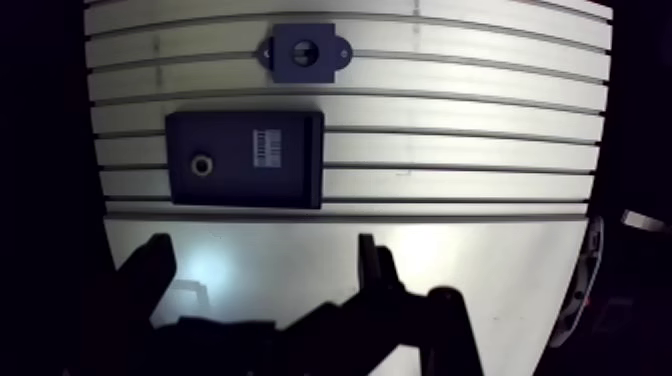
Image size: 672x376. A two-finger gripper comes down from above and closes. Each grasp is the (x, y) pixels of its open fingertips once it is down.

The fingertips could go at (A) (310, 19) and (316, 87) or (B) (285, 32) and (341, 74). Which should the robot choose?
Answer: A

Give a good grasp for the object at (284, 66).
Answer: [[304, 18], [304, 87]]

